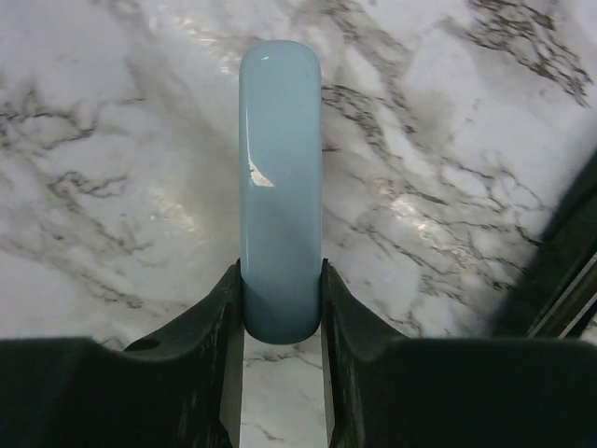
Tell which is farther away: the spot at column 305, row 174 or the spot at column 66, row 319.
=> the spot at column 66, row 319
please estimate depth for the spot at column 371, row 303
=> 177 mm
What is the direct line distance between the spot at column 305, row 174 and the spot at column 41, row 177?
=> 125 mm
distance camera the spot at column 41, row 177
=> 163 mm
